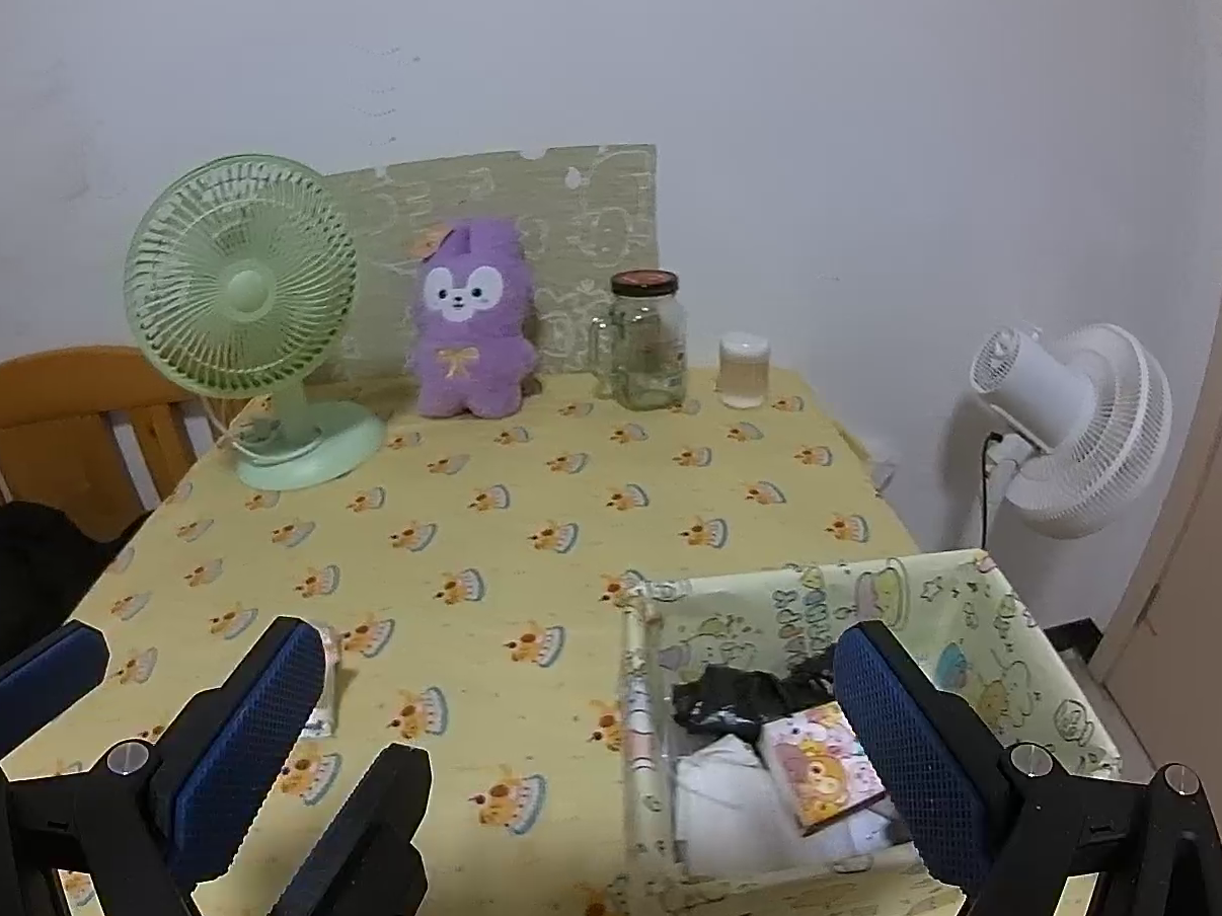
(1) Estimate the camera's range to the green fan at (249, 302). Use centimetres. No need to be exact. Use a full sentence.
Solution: The range from the camera to the green fan at (249, 302) is 44cm.
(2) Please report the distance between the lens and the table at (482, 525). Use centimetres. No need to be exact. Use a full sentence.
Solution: The table at (482, 525) lies at roughly 50cm from the camera.
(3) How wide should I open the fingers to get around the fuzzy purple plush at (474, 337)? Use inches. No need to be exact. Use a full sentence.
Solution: The physical width of the fuzzy purple plush at (474, 337) comes out to 5in.
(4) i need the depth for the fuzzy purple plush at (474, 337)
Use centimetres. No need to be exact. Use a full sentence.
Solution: In camera coordinates, the fuzzy purple plush at (474, 337) has a depth of 64cm.
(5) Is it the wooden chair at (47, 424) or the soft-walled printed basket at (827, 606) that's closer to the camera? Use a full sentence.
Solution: When the wooden chair at (47, 424) and the soft-walled printed basket at (827, 606) are compared by distance to the camera, the closer is the soft-walled printed basket.
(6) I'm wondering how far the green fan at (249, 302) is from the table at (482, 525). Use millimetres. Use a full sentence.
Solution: The actual distance between the table at (482, 525) and the green fan at (249, 302) is close to 265mm.
